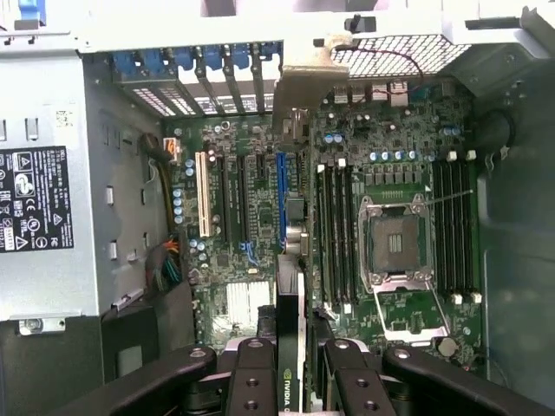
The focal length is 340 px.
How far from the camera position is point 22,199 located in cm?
21.0

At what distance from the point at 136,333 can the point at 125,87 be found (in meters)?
0.180

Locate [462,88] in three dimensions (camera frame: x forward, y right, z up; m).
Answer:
(0.343, 0.188, 0.125)

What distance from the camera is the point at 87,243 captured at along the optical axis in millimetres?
212

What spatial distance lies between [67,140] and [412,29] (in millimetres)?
223

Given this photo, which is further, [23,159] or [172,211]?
[172,211]

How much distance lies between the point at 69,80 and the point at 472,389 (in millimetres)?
250

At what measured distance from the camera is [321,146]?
355mm

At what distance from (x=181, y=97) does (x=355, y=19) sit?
0.511 ft

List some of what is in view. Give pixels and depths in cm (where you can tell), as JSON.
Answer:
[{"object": "motherboard", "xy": [252, 217], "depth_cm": 35.6}, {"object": "gpu", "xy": [295, 250]}, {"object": "open processor socket", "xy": [395, 246], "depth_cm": 35.6}]

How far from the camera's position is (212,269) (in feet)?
1.167

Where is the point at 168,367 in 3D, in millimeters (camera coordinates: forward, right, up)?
(91, -29, -42)

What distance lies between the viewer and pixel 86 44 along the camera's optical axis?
204mm

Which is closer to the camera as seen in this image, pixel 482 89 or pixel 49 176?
pixel 49 176

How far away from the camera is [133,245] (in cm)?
27.3

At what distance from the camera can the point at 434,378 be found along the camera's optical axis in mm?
88

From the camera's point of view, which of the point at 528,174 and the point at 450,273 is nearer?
the point at 528,174

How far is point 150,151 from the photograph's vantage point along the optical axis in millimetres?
296
